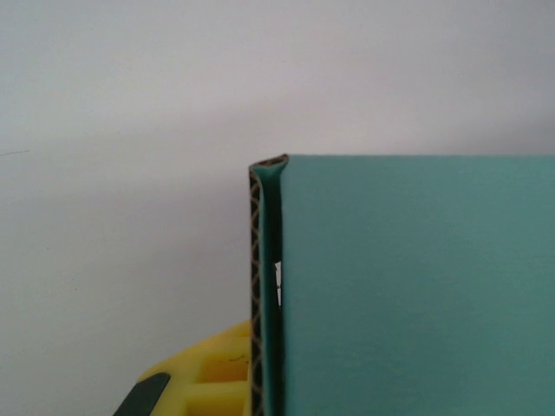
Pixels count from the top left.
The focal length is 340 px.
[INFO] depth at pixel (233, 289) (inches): 7.0
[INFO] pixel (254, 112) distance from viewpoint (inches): 9.5
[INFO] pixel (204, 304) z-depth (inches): 6.7
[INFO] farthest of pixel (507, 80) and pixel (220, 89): pixel (507, 80)
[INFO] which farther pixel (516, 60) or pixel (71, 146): pixel (516, 60)
